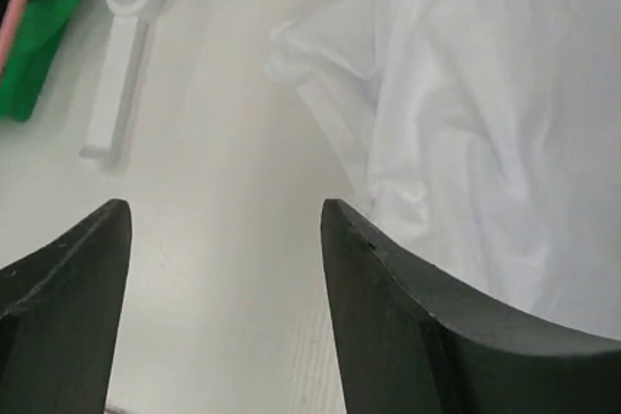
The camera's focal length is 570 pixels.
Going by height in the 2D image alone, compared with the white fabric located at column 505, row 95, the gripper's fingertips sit lower.
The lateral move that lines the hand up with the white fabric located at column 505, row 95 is 19.1cm to the right.
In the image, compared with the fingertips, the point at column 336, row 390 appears lower.
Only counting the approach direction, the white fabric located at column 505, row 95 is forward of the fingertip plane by 19.2cm.
